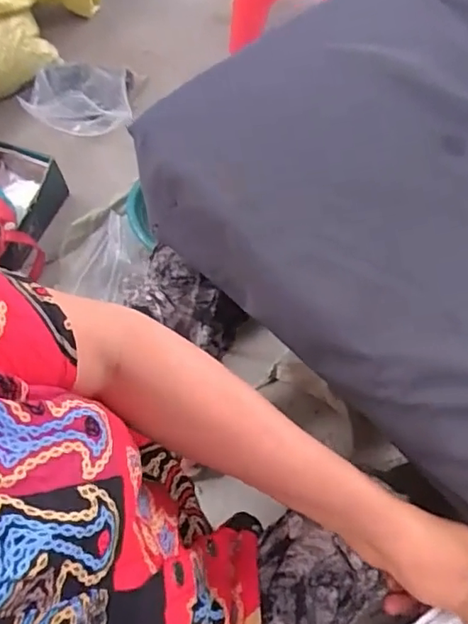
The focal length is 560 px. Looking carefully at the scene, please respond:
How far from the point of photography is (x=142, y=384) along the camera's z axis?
0.373 m

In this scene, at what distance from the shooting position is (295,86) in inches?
21.44

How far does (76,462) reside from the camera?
0.947 feet

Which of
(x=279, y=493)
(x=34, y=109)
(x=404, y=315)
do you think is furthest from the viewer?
(x=34, y=109)

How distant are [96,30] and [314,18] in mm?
908

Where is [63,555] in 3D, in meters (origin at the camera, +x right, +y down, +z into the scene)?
(-0.076, 0.108, 0.252)

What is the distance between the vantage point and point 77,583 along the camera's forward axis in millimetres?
261

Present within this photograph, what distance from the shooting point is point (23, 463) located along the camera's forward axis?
0.263 meters

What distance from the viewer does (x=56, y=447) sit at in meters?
0.284

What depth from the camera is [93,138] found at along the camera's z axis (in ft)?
3.748

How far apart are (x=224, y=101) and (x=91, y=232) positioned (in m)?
0.563

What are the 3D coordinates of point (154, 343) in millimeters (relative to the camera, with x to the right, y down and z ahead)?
(-55, 21, 384)

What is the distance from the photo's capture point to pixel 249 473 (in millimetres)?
394

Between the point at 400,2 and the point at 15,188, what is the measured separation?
0.735 metres

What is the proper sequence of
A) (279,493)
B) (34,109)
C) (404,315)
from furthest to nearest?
1. (34,109)
2. (404,315)
3. (279,493)

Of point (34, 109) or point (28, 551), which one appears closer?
point (28, 551)

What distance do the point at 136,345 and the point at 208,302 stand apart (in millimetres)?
195

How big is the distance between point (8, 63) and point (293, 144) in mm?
910

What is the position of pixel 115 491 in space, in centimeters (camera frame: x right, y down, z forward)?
(-6.3, 9.4, 29.8)

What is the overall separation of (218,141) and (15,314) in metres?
0.293

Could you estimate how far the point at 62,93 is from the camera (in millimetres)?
1149

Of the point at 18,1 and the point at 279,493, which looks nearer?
the point at 279,493
